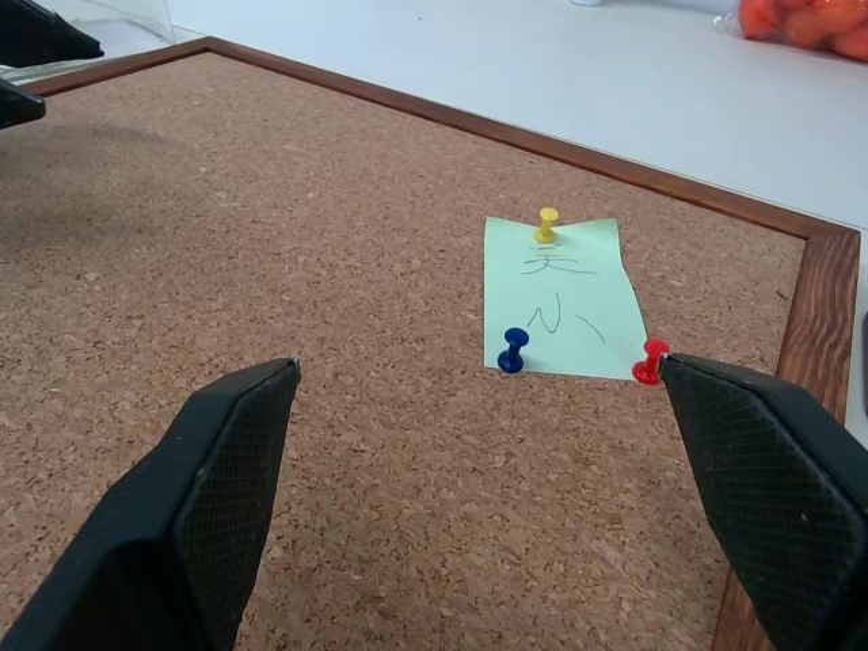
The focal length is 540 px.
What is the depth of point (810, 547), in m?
0.062
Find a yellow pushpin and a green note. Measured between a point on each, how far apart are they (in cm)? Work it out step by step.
Yellow pushpin: pixel (547, 223), depth ≈ 19.5 cm
Green note: pixel (564, 300), depth ≈ 17.5 cm
Offset across the image ≈ 2.9 cm
Depth offset = 19.5 - 17.5 = 2.0 cm
Distance = √(offset across the image² + depth offset²) = √(2.9² + 2.0²) = 3.5 cm
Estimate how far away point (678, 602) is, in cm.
11.5
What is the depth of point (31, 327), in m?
0.160
